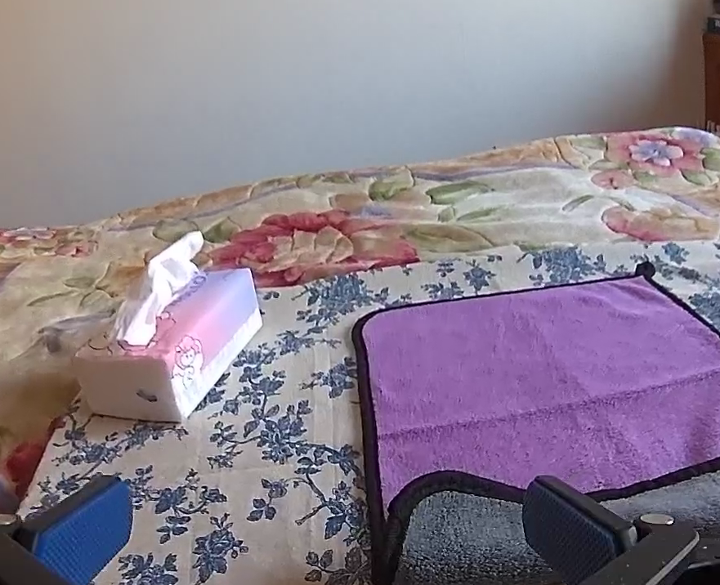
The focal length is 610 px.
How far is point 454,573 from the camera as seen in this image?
247 millimetres

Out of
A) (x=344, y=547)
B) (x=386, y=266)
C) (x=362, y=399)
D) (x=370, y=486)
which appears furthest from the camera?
(x=386, y=266)

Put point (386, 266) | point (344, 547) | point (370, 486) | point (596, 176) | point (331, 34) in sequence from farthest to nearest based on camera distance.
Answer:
point (331, 34), point (596, 176), point (386, 266), point (370, 486), point (344, 547)

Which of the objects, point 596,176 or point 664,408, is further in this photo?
point 596,176

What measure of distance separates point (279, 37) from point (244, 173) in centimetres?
42.0

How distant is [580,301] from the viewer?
1.691 ft

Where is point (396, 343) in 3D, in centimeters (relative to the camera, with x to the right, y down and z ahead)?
(2.9, 4.1, 48.6)

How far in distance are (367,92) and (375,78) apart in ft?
0.16

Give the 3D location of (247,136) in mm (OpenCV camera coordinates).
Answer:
(-325, -461, 1723)

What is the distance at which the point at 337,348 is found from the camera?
49.9cm

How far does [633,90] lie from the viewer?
67.67 inches

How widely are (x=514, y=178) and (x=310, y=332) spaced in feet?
1.74

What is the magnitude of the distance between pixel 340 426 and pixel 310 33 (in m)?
1.48

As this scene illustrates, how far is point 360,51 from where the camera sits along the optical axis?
1647 millimetres

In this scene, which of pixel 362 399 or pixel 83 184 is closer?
pixel 362 399

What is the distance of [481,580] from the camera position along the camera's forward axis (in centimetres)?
24.7

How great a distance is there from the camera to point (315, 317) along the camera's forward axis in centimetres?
56.1

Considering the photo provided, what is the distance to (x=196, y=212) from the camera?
3.189 ft

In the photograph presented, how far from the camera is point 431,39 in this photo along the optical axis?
5.388 ft

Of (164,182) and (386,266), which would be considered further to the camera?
(164,182)

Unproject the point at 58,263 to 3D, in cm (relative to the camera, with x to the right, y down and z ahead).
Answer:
(-44.7, -4.9, 82.8)

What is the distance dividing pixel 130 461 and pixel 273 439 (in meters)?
0.10

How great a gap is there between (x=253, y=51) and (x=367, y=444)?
1.51 meters
